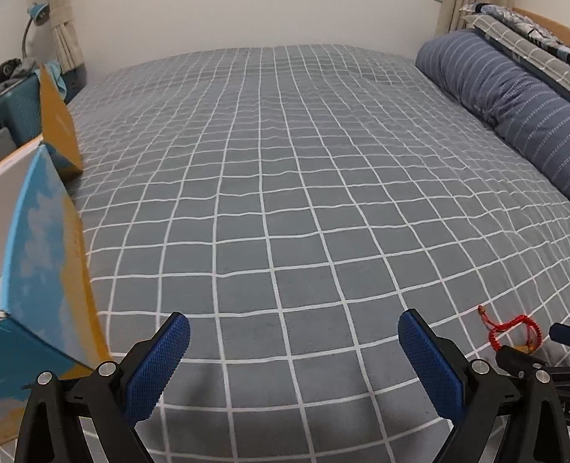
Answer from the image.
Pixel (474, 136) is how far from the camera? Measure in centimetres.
48.6

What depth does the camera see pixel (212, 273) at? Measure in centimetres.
21.0

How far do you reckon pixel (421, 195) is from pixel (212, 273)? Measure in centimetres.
25.6

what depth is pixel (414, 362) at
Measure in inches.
3.4

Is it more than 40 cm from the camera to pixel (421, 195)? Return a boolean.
False

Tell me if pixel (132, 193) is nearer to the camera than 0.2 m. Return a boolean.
False

